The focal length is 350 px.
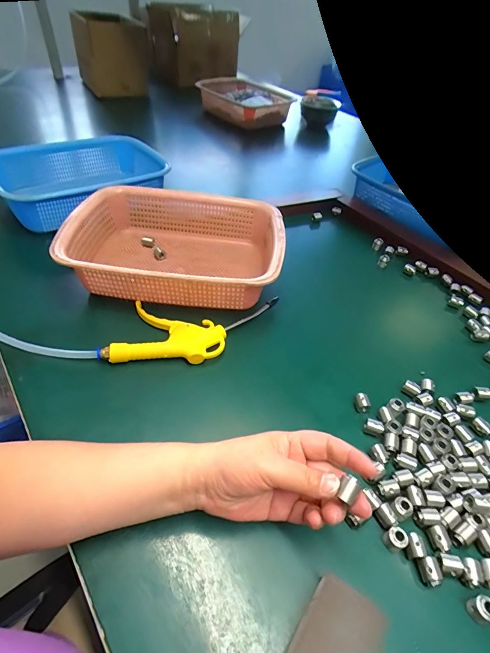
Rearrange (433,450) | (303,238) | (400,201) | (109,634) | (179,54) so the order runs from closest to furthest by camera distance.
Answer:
(109,634), (433,450), (303,238), (400,201), (179,54)

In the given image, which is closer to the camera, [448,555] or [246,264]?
[448,555]

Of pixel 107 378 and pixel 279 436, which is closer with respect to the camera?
pixel 279 436

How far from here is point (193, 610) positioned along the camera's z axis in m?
0.259

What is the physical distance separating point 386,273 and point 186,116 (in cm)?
79.3

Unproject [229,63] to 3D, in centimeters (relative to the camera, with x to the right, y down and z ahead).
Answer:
(-5.0, -85.1, 112.6)

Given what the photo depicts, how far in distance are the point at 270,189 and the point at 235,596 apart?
1149mm

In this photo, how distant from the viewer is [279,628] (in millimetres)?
257

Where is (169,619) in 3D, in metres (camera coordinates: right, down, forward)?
(-0.055, 0.215, 0.255)

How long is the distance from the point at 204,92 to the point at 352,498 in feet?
3.606

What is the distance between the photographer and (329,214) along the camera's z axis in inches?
27.58

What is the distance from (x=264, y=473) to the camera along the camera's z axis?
0.828 ft

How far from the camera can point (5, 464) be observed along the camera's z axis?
0.267 m

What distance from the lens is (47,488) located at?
9.96 inches

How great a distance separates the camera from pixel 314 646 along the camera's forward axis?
233 millimetres

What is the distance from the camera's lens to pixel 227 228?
0.585 metres

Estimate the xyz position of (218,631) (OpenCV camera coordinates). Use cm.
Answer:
(-1.9, 22.1, 25.2)

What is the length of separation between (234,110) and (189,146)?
182 mm

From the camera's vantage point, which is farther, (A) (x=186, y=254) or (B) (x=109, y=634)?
(A) (x=186, y=254)

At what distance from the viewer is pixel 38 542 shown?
0.856ft

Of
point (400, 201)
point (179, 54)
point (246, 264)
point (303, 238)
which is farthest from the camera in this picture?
point (179, 54)

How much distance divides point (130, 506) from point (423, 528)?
0.252m

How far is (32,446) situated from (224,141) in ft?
3.153
